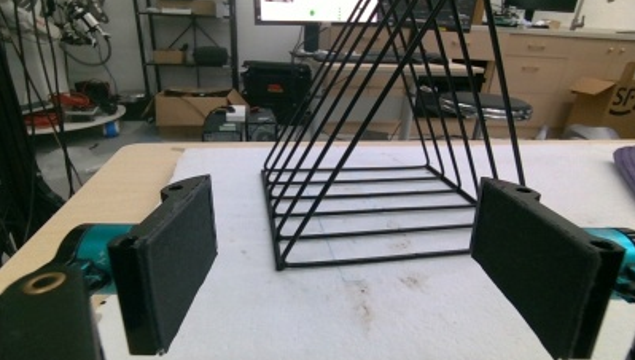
<question>whether the rack at x=379, y=148 is farther from the viewer than the spot at pixel x=223, y=317
(Y/N)</question>
<answer>Y</answer>
<question>From the camera's point of view, is the spot at pixel x=533, y=93 more than 2000 mm away? (Y/N)</question>
<answer>Y</answer>
<question>Is the spot at pixel x=341, y=324 less than 90 mm out from the lens? (Y/N)</question>
<answer>N</answer>
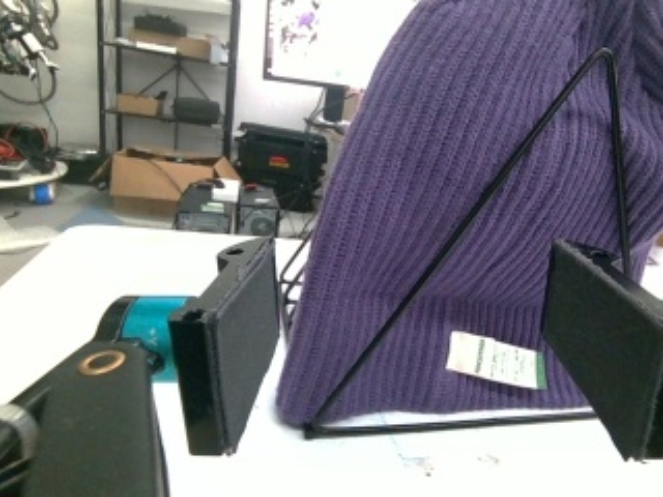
<question>whether the knit at x=508, y=177 is farther from the viewer than the spot at pixel x=40, y=158
(Y/N)</question>
<answer>N</answer>
<question>From the camera's point of view, is the spot at pixel x=434, y=398 more than 400 mm away? (Y/N)</question>
<answer>N</answer>
<question>Is the spot at pixel x=398, y=477 less than 250 mm out from the lens? (Y/N)</question>
<answer>Y</answer>
